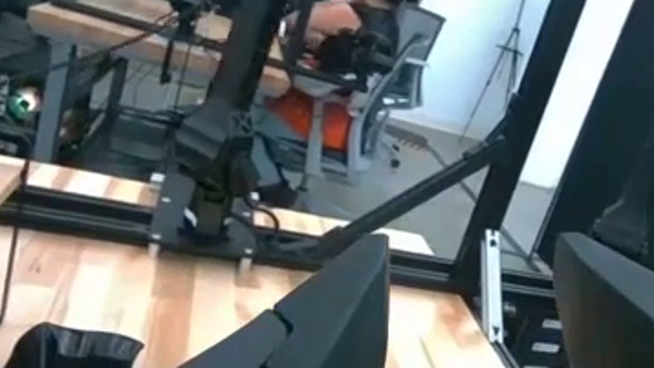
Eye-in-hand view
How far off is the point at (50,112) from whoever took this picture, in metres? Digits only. 2.065
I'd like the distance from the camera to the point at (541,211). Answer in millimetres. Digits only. 3491
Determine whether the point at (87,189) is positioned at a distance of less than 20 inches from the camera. No
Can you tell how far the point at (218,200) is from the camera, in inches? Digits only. 29.2
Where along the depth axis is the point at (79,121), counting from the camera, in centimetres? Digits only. 255.2
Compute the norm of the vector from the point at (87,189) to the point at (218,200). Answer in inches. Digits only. 7.7
